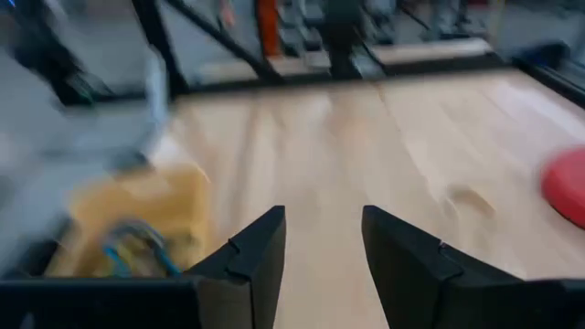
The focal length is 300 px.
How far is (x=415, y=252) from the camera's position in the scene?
2.71 inches

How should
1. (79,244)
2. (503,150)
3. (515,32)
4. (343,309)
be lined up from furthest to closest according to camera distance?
(515,32), (503,150), (79,244), (343,309)

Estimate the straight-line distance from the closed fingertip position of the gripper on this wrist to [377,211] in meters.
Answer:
0.021

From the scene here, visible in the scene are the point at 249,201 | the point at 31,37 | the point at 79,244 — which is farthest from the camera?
the point at 31,37

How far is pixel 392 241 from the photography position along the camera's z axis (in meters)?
0.079

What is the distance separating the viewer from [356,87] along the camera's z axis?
617 mm

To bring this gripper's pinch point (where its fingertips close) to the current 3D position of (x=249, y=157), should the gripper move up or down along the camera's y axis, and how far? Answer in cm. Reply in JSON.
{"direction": "up", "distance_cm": 3.2}

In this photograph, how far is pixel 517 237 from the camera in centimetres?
30.2

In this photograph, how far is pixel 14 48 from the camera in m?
0.548

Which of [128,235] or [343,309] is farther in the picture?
[128,235]

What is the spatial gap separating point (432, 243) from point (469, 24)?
12.123ft

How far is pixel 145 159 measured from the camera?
486 mm

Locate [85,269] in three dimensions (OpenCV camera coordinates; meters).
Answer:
(-0.202, 0.100, 0.283)

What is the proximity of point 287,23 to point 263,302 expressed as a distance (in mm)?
2300

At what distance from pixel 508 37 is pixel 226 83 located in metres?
3.356

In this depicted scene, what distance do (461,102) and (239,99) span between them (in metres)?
0.428

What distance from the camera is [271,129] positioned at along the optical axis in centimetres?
51.9

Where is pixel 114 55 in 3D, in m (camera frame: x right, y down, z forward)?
(-1.984, -1.226, 3.236)

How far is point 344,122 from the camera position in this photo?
51.4 cm

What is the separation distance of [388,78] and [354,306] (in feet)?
1.605

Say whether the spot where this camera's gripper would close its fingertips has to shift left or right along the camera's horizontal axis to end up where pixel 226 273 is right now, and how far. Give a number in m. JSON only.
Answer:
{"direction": "left", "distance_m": 0.024}

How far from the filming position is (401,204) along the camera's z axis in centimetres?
35.4

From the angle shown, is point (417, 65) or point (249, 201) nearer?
point (249, 201)

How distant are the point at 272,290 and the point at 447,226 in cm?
30.0

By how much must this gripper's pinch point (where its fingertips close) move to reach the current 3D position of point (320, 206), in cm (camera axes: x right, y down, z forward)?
(2.2, 3.2, 25.6)

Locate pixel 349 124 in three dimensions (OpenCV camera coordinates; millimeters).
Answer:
(95, -71, 506)

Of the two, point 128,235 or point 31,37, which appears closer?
point 128,235
